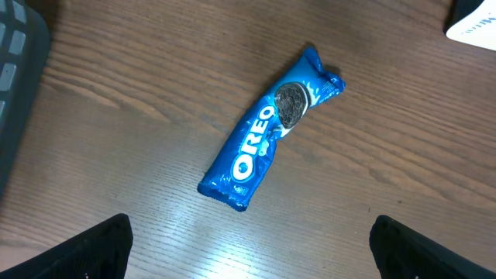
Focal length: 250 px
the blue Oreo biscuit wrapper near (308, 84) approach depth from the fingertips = 0.19 m
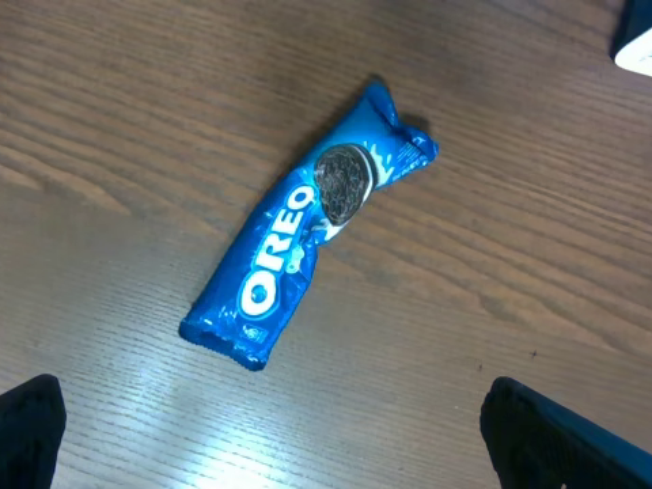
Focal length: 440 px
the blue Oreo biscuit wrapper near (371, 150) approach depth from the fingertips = 0.19 m
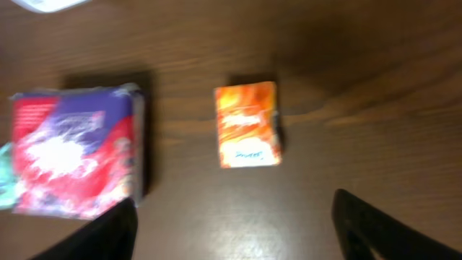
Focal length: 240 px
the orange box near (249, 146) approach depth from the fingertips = 0.10 m
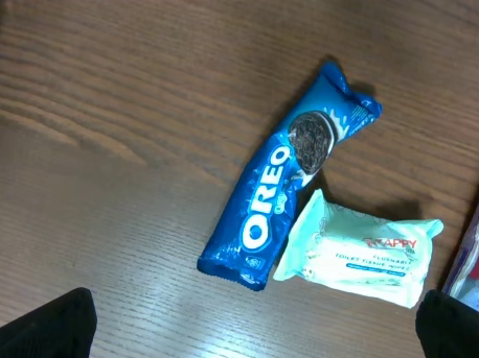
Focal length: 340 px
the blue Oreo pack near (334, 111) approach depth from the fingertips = 0.19 m
